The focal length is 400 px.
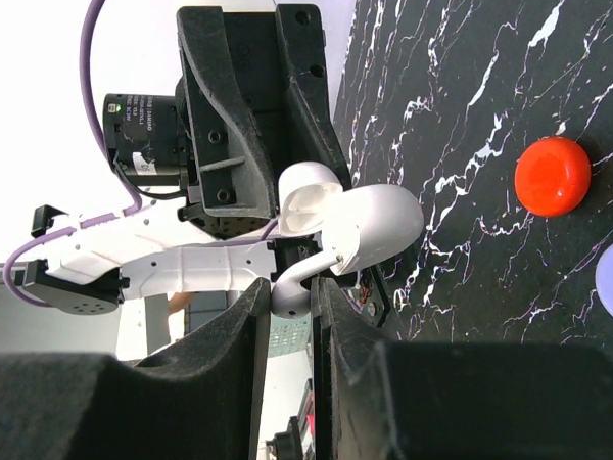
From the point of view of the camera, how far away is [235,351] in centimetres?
7.8

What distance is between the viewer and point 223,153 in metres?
0.204

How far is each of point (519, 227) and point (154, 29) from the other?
1.874 ft

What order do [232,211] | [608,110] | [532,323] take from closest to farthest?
1. [232,211]
2. [608,110]
3. [532,323]

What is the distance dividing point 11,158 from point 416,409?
2.865ft

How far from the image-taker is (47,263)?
406 millimetres

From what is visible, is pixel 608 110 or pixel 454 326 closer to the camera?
pixel 608 110

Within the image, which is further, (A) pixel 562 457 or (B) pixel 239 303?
(B) pixel 239 303

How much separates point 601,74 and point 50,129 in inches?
29.96

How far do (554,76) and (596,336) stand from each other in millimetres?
166

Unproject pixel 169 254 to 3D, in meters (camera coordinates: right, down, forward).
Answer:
(-0.174, 0.030, 0.511)

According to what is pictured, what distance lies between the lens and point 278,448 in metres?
1.087

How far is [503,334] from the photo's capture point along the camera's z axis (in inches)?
12.44

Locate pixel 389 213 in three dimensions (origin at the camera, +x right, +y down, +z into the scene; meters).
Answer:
(0.026, -0.005, 0.127)

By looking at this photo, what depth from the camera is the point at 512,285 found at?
0.303 m

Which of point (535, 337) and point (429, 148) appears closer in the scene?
point (535, 337)

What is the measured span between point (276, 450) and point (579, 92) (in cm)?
111.5

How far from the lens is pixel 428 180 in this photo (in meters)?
0.419

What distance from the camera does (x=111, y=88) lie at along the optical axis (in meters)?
0.651

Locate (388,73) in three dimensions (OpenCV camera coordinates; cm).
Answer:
(10.2, -19.4, 49.8)

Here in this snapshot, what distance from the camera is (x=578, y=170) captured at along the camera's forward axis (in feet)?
0.746

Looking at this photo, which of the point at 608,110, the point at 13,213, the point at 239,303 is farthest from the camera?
the point at 13,213

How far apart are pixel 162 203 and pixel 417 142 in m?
0.270
